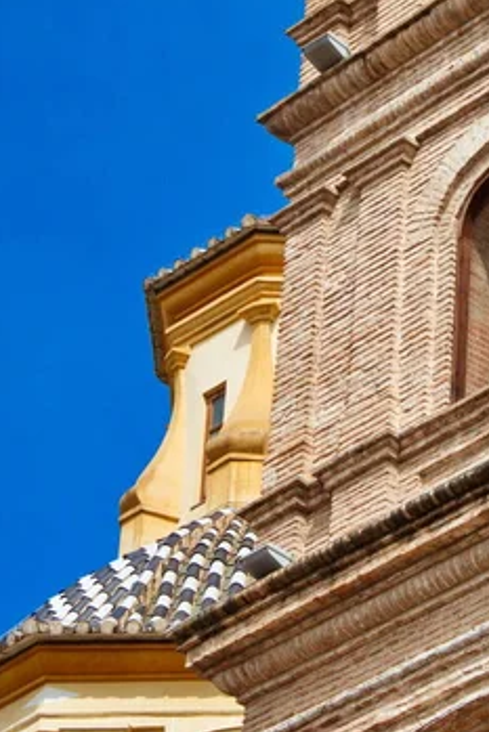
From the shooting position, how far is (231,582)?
31.5m

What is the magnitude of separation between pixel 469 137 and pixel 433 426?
2230 mm

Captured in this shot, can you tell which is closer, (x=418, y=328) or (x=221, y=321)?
(x=418, y=328)

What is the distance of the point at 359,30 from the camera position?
92.4ft

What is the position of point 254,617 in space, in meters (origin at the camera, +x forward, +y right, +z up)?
(25.21, 0.06, -1.51)

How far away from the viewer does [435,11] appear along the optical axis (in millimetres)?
27102

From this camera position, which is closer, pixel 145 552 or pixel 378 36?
pixel 378 36

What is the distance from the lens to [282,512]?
25.9m

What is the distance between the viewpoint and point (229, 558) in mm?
32211

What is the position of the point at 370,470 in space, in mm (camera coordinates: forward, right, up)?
(25472, 761, -635)

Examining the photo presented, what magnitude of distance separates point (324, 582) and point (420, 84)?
393 cm

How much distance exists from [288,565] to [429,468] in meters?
1.02

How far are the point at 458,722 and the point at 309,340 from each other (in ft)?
13.8

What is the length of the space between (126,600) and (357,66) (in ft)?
19.6

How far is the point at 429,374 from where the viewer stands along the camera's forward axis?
2566 cm

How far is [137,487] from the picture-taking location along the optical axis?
36.0m

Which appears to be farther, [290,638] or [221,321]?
[221,321]

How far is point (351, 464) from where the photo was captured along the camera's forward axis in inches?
1008

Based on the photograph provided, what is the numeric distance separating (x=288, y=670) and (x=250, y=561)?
3.06ft

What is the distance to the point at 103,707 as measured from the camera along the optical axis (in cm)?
3123

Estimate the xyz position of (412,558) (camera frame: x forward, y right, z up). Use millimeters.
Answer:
(24200, 965, -1110)
